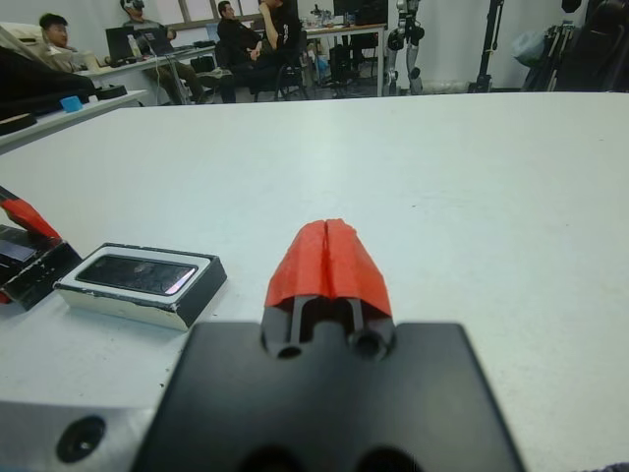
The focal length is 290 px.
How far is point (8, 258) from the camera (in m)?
0.216
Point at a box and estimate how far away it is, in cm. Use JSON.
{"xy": [147, 299], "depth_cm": 17.5}
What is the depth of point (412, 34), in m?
2.473
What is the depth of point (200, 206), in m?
0.310
